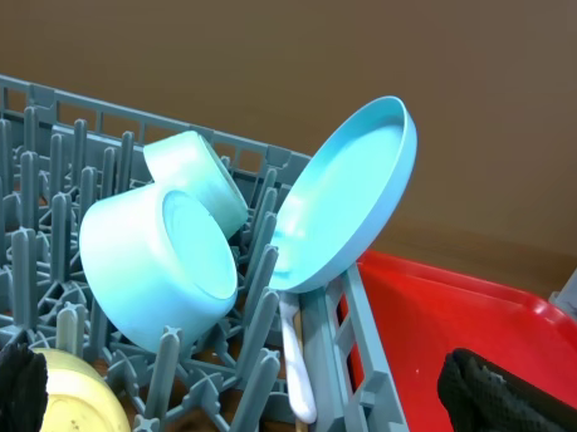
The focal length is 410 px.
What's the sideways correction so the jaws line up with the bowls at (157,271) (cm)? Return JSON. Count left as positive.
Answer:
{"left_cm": 4.9}
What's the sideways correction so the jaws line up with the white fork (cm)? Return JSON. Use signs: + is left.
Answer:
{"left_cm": -3.6}
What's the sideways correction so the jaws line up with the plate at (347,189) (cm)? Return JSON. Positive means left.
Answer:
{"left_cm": -9.2}
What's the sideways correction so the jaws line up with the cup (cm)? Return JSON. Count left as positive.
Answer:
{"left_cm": 5.4}
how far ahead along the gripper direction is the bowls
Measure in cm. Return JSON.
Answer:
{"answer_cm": 12.4}
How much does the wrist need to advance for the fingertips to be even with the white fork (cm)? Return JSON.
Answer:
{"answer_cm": 13.0}
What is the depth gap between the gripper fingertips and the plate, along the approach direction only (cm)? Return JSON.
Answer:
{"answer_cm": 27.8}
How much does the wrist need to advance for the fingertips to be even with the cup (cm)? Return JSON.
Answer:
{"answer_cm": 2.5}
